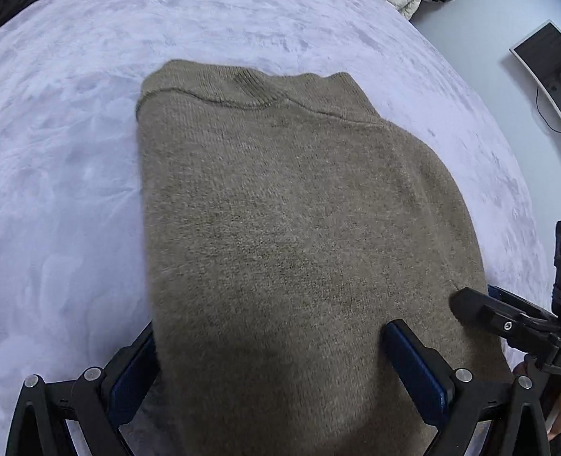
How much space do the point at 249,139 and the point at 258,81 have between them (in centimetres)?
5.2

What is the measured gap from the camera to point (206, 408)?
0.227 ft

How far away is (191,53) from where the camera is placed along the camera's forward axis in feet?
0.54

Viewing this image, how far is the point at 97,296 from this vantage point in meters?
0.09

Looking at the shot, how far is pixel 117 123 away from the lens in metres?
0.12

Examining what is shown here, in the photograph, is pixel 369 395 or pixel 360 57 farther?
pixel 360 57

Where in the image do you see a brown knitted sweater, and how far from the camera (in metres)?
(295, 222), 0.111 metres

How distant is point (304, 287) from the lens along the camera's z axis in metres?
0.10

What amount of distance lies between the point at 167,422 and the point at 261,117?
16.4 centimetres

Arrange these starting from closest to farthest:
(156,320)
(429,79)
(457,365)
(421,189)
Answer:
(156,320) < (457,365) < (421,189) < (429,79)

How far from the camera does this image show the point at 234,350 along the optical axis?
8.1 cm

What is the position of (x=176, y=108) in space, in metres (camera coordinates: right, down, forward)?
(-0.054, -0.064, 0.114)

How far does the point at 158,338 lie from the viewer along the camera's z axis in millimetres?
77

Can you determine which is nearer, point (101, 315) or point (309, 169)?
point (101, 315)

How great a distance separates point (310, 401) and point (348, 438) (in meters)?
0.03

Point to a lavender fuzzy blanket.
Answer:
(48,172)

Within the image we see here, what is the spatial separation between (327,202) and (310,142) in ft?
0.13

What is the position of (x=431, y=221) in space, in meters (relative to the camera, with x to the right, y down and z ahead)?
(0.097, -0.006, 0.142)

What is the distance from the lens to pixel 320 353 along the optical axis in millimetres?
89
